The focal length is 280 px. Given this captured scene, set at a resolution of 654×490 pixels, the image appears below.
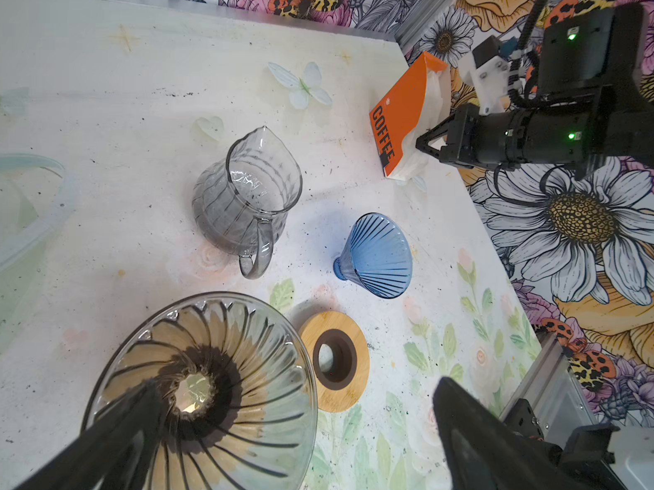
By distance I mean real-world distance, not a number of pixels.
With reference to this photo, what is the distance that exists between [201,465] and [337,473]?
0.719 feet

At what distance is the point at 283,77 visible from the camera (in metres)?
0.435

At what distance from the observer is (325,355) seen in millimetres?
347

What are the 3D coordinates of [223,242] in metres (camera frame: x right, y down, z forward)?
(-0.110, -0.003, 0.287)

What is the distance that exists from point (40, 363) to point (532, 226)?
81.3cm

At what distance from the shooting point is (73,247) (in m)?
0.233

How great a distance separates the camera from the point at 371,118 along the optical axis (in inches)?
20.54

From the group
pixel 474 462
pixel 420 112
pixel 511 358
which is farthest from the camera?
pixel 511 358

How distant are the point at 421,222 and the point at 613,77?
0.285 meters

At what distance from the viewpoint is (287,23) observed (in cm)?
49.1

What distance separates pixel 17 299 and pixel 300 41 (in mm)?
509

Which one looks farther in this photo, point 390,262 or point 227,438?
point 390,262

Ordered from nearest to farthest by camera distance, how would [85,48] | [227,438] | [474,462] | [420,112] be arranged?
1. [474,462]
2. [227,438]
3. [85,48]
4. [420,112]

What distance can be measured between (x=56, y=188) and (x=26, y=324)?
0.377ft

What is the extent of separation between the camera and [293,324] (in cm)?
33.7

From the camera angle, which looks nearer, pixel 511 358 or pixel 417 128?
pixel 417 128

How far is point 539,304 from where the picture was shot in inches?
26.96

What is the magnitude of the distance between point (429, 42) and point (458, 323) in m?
0.609

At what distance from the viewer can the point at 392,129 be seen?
0.478 m

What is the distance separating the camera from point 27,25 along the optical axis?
0.834ft

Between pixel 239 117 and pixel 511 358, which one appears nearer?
pixel 239 117

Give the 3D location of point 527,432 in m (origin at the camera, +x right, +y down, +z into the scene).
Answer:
(0.318, 0.280, 0.495)

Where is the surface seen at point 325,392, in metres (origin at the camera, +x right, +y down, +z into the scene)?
(-0.003, 0.148, 0.308)
